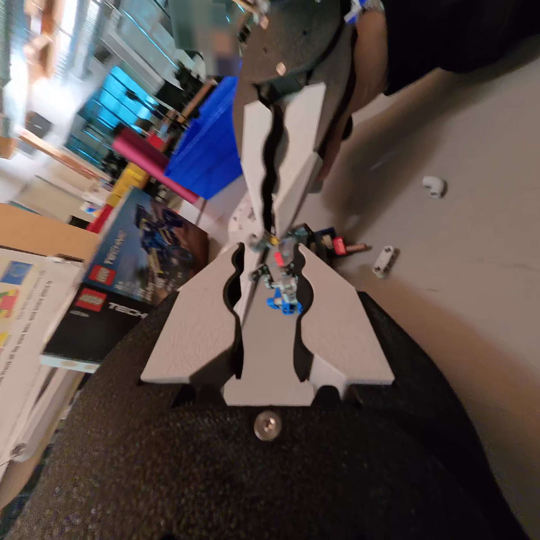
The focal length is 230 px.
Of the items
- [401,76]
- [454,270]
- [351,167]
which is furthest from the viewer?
[351,167]

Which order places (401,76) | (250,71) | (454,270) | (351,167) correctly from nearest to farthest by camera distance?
(454,270) → (250,71) → (401,76) → (351,167)

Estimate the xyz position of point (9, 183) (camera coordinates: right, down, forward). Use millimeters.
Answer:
(-5675, -1882, 4929)

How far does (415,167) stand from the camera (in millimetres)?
191

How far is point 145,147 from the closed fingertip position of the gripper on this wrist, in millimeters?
530

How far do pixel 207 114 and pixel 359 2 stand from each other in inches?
14.11

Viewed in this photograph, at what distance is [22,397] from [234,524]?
0.37 meters

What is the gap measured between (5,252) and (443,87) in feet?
1.79

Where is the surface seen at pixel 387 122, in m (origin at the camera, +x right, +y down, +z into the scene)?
(0.123, -0.155, 0.238)

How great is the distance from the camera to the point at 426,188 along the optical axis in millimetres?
176

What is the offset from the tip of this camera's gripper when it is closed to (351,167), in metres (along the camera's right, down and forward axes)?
(0.088, -0.096, 0.092)

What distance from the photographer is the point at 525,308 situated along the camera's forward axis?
112mm

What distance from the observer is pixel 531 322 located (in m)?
0.11

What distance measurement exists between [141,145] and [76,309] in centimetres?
45.0

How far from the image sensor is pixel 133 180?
68.02 inches

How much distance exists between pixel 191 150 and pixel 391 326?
447 millimetres

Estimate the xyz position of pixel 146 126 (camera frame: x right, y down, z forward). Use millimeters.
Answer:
(-2709, -3135, 4966)

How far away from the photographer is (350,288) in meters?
0.10

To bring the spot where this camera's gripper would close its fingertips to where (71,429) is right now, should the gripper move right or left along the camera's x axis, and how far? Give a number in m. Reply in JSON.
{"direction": "left", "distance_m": 0.046}

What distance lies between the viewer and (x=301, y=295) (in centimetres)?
10.5

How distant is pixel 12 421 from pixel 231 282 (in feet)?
1.14

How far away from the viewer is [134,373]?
0.06 m

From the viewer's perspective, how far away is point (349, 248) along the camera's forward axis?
0.621ft

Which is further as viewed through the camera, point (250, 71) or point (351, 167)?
point (351, 167)

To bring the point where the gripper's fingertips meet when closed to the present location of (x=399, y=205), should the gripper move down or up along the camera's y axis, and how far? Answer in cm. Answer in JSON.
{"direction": "up", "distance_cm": 3.8}

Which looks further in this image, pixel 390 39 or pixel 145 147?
pixel 145 147

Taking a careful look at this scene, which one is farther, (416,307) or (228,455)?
(416,307)
